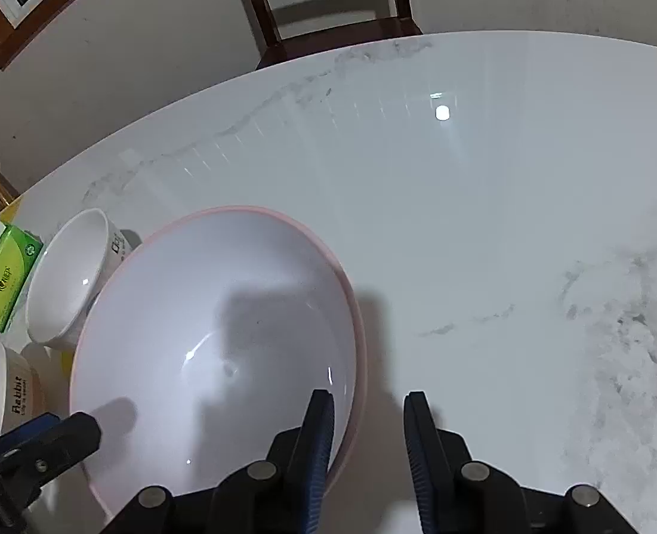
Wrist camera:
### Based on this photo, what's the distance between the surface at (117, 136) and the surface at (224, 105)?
0.205 m

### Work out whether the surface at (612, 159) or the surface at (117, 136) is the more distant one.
the surface at (117, 136)

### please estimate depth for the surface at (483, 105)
0.271 m

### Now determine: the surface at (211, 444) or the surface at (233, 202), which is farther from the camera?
the surface at (233, 202)

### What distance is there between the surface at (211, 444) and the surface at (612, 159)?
0.347 m

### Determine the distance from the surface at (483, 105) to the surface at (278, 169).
0.181 m

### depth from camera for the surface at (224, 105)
0.382 m

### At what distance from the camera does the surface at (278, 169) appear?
0.293 m

